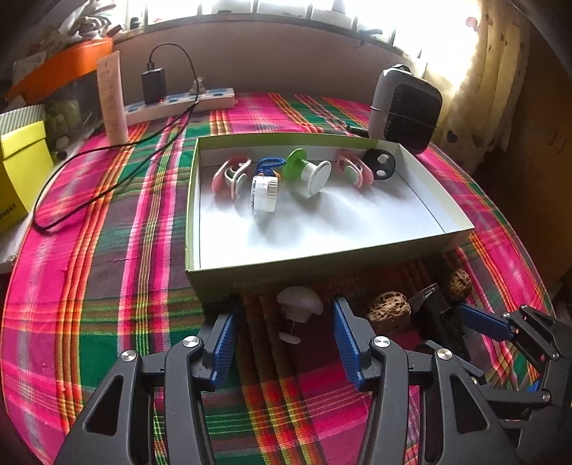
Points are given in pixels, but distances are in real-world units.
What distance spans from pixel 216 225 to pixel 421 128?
1.062 ft

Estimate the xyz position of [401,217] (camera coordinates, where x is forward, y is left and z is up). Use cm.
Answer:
(19.7, -11.5, 2.5)

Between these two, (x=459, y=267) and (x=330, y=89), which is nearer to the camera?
(x=459, y=267)

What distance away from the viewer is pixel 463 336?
0.100 m

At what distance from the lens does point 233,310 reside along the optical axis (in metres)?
0.101

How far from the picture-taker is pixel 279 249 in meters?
0.154

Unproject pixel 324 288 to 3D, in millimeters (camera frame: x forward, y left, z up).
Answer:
(140, -25, -30)

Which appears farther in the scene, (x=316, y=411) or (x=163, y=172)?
(x=163, y=172)

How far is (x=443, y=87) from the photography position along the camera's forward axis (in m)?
0.456

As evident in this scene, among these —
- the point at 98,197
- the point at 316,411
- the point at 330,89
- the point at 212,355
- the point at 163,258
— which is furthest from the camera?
the point at 330,89

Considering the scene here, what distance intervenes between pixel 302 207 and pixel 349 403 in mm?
150

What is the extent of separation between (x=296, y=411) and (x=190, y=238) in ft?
0.366

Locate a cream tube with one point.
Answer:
[113, 97]

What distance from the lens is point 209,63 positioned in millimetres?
382

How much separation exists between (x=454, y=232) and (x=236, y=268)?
0.169 m

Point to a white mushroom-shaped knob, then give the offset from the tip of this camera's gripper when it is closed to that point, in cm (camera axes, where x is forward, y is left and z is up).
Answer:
(299, 309), offset (-1.6, -0.7, -0.1)

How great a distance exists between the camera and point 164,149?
0.228 metres

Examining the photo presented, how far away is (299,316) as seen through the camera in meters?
0.114

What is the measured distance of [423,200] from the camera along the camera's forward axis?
21.8 centimetres
